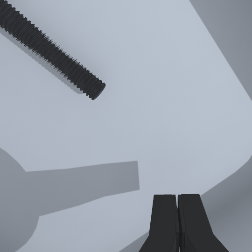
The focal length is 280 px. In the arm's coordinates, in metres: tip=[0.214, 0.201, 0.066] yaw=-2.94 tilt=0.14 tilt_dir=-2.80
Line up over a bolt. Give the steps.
Bolt: pixel (43, 46)
Spot straight below the gripper: (164, 170)
Offset right in the image ≈ -0.051 m
Offset up in the image ≈ 0.075 m
Image right, in the arm's axes = (cos(yaw), sin(yaw)) = (cos(-2.94), sin(-2.94)) = (-0.980, -0.200)
Image up, in the arm's axes = (-sin(yaw), cos(yaw)) = (0.200, -0.980)
Move = offset right × image right + offset up × image up = -0.051 × (-0.980, -0.200) + 0.075 × (0.200, -0.980) = (0.065, -0.063) m
Goal = tip + move = (0.214, 0.201) + (0.065, -0.063) = (0.279, 0.138) m
Distance to move = √(0.065² + (-0.063)²) = 0.091 m
Already lined up (within 0.02 m)? 0.091 ≥ 0.02, so no
